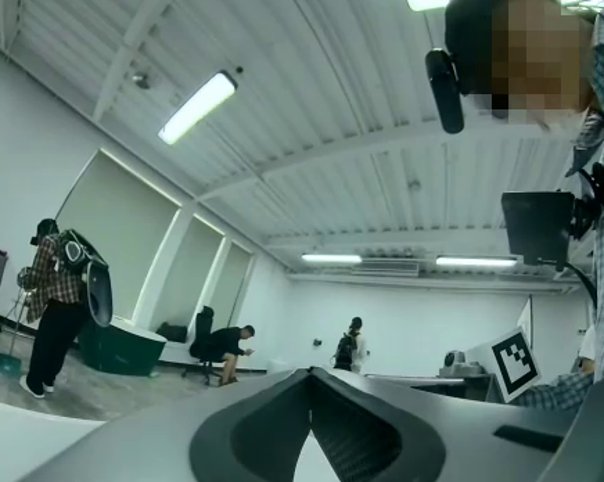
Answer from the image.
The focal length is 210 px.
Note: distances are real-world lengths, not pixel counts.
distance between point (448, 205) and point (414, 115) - 1.4 meters
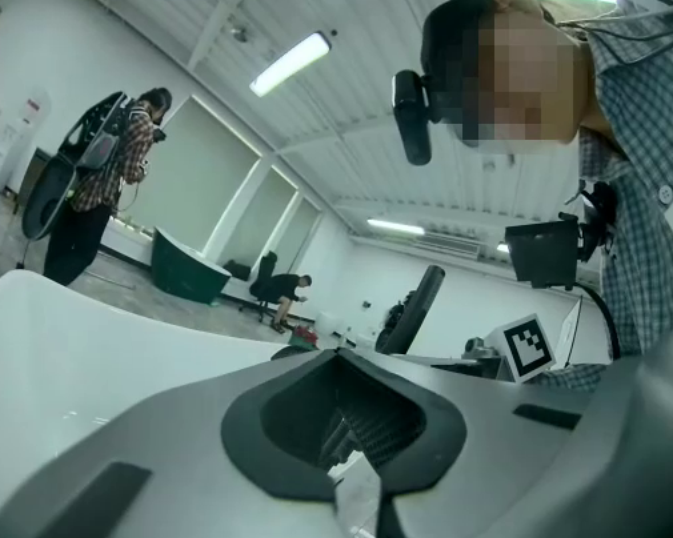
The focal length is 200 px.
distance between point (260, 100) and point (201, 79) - 1.0 meters
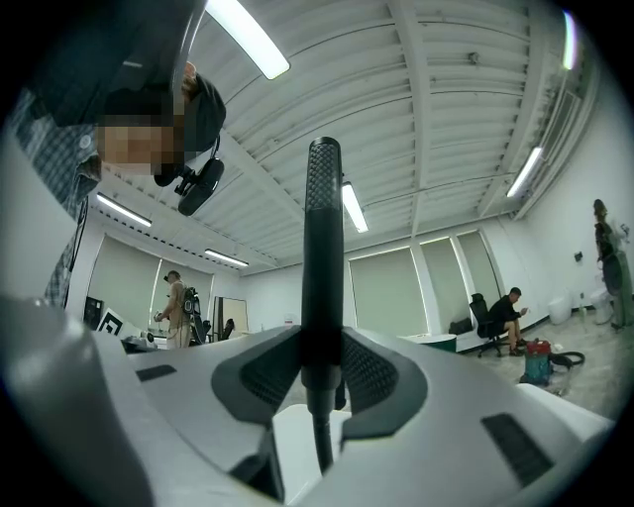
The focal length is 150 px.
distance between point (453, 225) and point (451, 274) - 1.2 meters
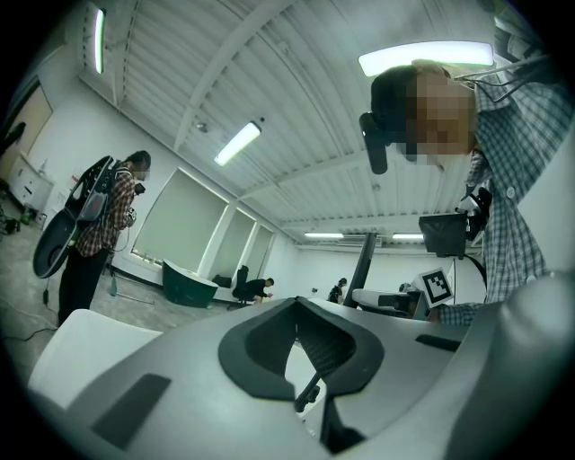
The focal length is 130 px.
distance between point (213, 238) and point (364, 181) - 3.7 meters
